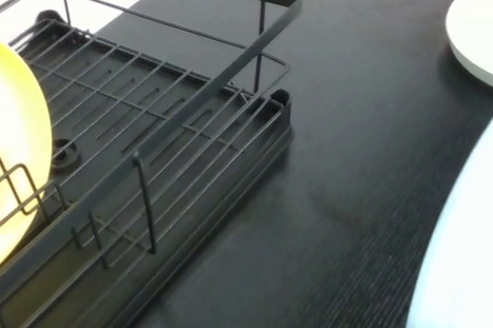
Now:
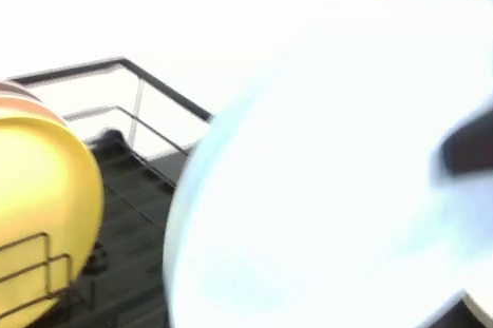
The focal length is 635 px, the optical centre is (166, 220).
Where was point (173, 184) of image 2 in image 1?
[126, 48]
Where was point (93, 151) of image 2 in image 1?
[30, 41]
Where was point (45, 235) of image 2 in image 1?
out of view
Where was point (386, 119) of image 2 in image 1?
out of view
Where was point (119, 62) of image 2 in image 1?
out of view
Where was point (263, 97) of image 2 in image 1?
out of view
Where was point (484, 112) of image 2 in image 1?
out of view
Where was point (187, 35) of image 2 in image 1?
out of view
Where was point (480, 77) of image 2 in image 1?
out of view
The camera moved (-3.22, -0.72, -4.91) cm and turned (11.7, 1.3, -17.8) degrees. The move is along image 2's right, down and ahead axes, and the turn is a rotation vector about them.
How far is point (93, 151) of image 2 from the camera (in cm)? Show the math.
Match in image 1: (30, 41)
Lens distortion: small
Corrected for the turn = (30, 41) rotated by (-11.7, -1.3, 17.8) degrees = (61, 139)
Shift in x = 61 − 93 = -32 px
Pixels from centre = 61 − 166 = -105 px
Depth = (focal length × move right − pixels from centre × move ahead) ÷ shift = (635 × (-3.22) − (-105) × (-4.91)) ÷ (-32) = (-2044.7 − 515.55) ÷ (-32) = -2560.25 ÷ (-32) = 80.0 cm
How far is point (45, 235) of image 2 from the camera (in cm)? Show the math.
Match in image 1: out of view, so can't triangulate
Estimated depth ≈ 52.3 cm
